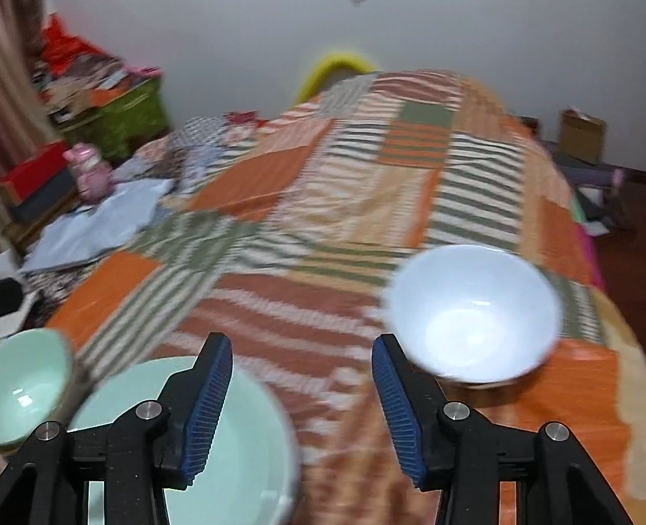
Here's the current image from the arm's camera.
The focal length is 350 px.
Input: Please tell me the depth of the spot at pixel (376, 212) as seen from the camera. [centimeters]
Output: 47.0 cm
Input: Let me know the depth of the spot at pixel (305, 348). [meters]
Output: 0.298 m
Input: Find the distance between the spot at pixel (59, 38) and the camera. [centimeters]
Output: 133.7 cm
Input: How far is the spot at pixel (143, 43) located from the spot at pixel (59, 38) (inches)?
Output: 24.7 in
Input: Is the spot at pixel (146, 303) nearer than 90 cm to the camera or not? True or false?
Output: true
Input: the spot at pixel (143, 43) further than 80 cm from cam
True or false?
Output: true
